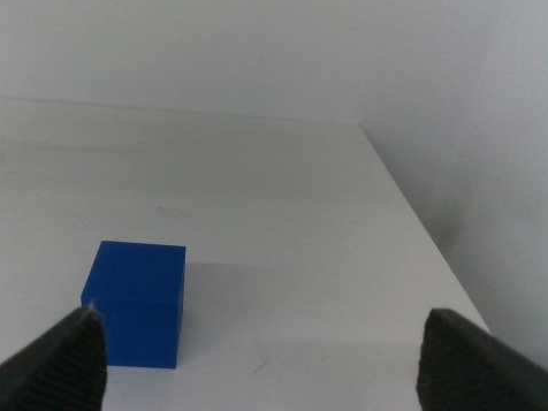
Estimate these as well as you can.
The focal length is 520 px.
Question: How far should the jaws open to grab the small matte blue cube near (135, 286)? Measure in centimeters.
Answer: 5.1

